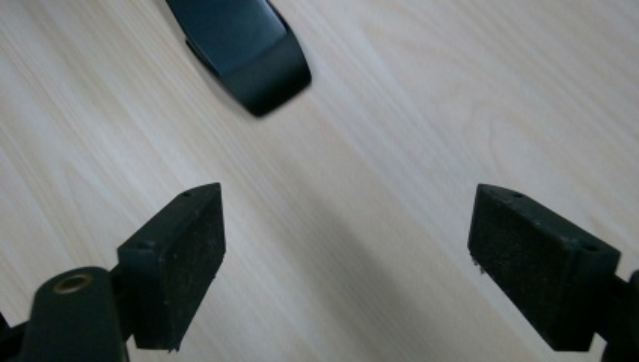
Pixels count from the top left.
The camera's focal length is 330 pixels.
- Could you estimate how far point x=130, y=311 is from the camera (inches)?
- About 2.5 in from the camera.
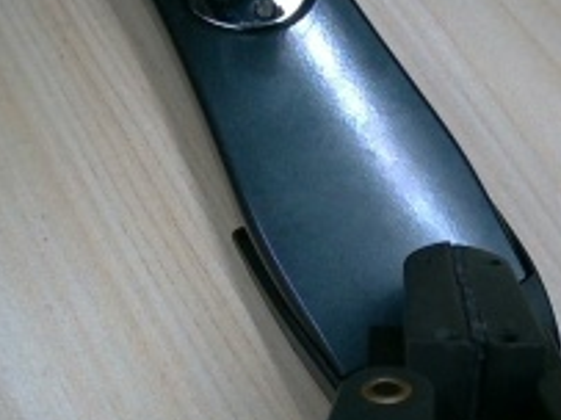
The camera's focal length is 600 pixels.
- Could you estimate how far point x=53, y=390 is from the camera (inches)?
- About 4.7 in from the camera.
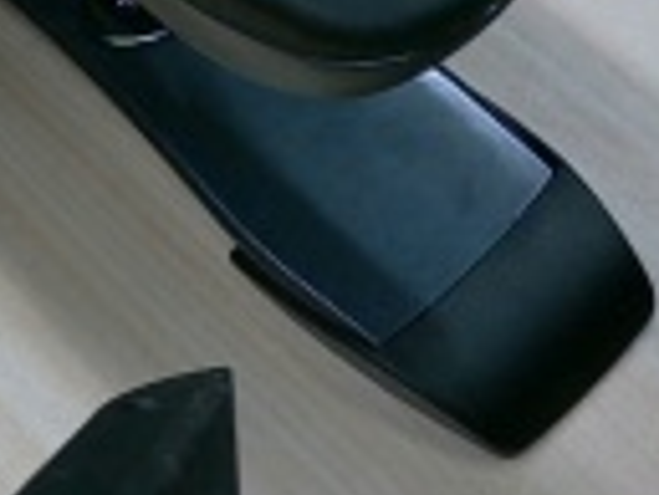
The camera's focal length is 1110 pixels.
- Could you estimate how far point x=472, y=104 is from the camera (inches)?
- About 7.6 in from the camera.
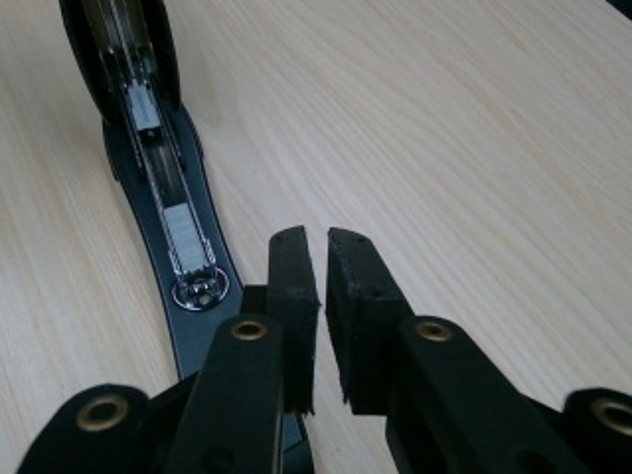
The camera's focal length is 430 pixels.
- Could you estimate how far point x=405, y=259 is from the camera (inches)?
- About 10.0 in from the camera.
